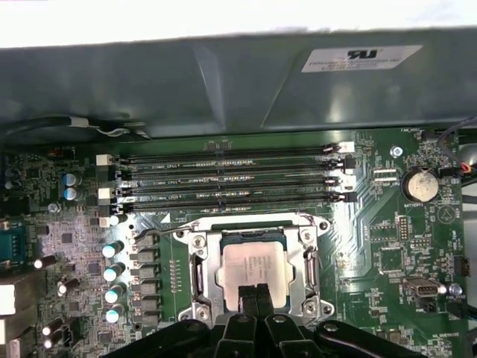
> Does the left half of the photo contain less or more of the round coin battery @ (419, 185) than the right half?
Less.
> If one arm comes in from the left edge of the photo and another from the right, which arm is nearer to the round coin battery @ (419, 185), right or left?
Right.
